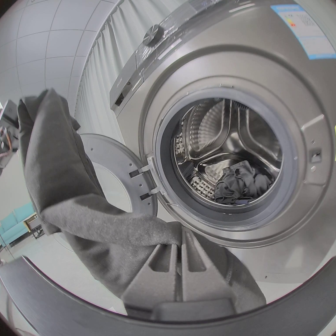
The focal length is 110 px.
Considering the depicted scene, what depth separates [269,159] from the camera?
34.2cm

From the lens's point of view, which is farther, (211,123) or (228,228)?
(211,123)

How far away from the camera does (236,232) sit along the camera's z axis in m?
0.230

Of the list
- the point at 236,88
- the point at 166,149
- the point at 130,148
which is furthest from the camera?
the point at 130,148

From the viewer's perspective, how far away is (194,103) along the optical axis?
20.3 centimetres

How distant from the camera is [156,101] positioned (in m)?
0.259

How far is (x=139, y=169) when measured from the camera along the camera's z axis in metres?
0.341

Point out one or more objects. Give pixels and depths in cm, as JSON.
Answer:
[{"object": "drum", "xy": [242, 181], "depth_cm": 29.5}]

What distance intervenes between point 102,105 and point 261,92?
74.47 inches

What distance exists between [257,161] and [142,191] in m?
0.448

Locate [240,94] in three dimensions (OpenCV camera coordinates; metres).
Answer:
(0.111, -0.116, 0.137)

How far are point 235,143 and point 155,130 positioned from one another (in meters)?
0.334

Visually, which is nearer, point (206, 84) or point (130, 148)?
point (206, 84)

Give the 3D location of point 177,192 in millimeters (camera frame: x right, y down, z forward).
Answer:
(28, 74, 346)

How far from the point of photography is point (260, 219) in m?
0.181

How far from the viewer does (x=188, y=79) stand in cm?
18.5

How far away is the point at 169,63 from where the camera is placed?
0.183m

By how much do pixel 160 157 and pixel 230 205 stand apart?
0.249 m
